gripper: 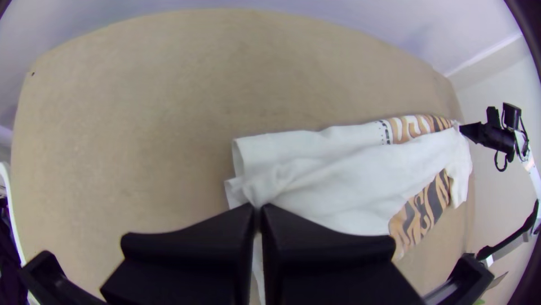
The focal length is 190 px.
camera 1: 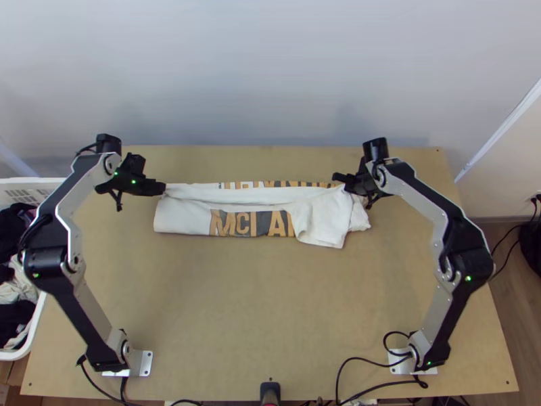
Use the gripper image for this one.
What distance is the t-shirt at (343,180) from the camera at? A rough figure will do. 15 cm
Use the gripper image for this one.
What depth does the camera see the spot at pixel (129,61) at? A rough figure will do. 14 cm
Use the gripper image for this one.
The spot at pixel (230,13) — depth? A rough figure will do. 18 cm
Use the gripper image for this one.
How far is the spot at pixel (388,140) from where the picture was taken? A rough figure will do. 19 cm
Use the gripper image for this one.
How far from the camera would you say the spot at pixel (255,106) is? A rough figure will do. 17 cm
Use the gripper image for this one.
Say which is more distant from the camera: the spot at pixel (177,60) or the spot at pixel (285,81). the spot at pixel (285,81)
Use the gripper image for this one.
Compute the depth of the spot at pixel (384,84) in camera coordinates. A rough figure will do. 23 cm
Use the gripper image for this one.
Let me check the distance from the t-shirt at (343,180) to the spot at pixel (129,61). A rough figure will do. 23 cm
